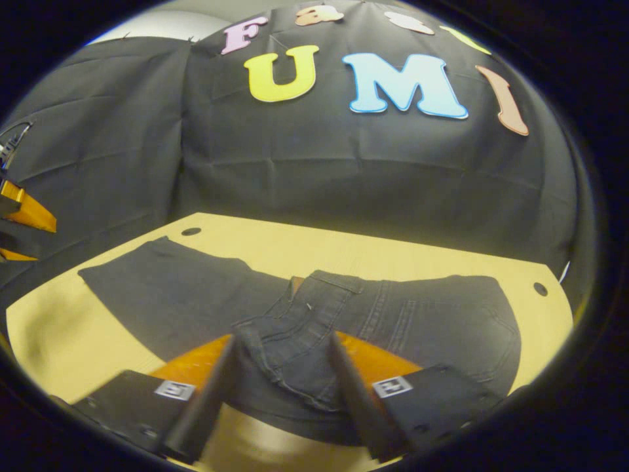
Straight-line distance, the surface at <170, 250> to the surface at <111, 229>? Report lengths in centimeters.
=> 83.6cm
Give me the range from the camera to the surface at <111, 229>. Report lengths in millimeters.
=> Roughly 717mm from the viewpoint.
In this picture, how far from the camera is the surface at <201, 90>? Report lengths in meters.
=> 0.683m, roughly.
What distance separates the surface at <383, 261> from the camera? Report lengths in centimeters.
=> About 38.6cm.
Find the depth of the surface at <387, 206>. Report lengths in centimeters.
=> Looks like 61.9cm.
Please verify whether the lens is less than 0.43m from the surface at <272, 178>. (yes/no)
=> No
